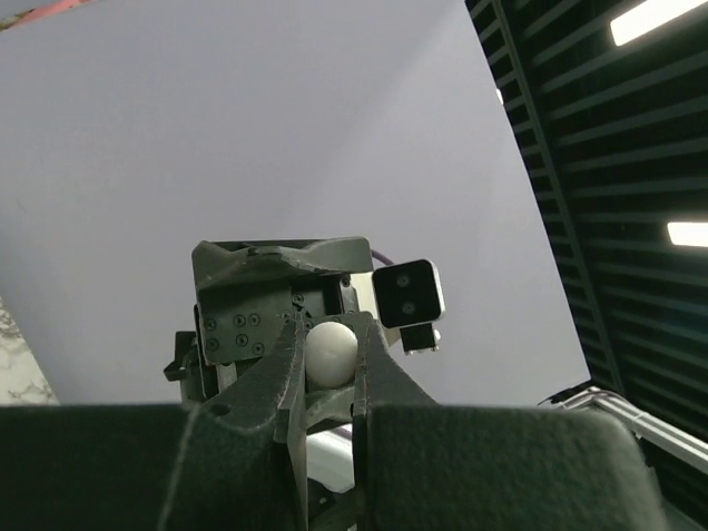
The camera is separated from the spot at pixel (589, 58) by 204 centimeters.
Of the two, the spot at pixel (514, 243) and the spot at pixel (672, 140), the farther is the spot at pixel (672, 140).
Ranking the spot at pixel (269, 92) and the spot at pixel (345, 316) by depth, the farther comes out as the spot at pixel (269, 92).
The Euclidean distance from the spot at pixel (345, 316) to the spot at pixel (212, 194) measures 60 centimeters.
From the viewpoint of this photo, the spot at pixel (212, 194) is 78 centimeters away.
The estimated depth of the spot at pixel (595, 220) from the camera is 243 centimeters.
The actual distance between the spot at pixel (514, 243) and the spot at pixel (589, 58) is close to 171 centimeters.
